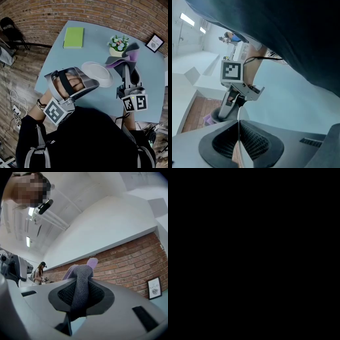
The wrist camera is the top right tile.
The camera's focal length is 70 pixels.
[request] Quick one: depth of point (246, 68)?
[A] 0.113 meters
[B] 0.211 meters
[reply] B
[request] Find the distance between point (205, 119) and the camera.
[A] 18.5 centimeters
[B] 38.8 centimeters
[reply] A
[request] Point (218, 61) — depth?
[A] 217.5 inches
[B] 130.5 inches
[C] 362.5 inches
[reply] B
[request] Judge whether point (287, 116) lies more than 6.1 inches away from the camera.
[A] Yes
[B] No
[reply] A
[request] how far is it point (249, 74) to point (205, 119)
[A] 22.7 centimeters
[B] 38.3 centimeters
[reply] A
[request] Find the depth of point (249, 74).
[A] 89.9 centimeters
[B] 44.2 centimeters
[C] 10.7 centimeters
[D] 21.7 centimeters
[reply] D
